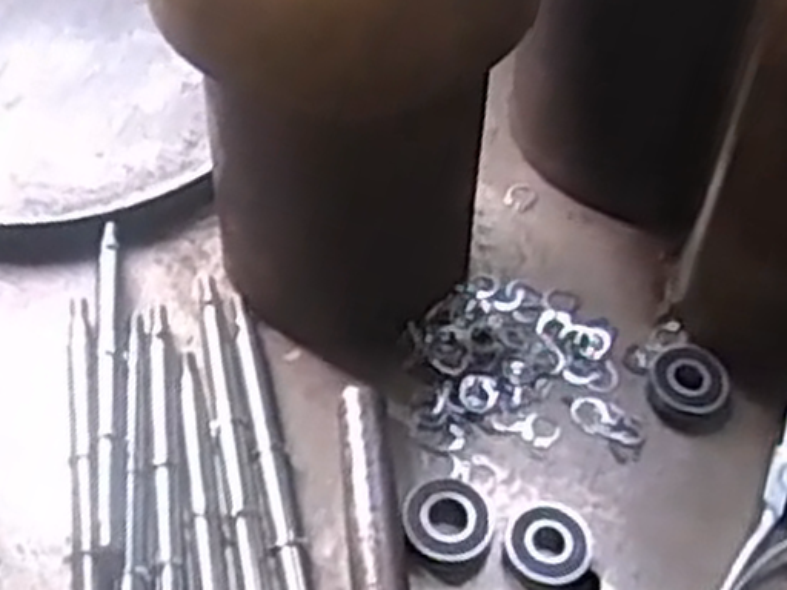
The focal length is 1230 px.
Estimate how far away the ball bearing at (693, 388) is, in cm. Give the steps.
Edge pixels: (688, 343), (688, 433)
True size ≈ 3.7 cm
Size in the image = 433 - 343 = 90 px
Distance from the camera = focal length × true size / size in the image = 1230 × 3.7 / 90 = 50.6 cm
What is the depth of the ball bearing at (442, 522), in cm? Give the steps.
Edge pixels: (401, 523), (491, 523)
True size ≈ 3.4 cm
Size in the image = 491 - 401 = 90 px
Distance from the camera = focal length × true size / size in the image = 1230 × 3.4 / 90 = 46.5 cm
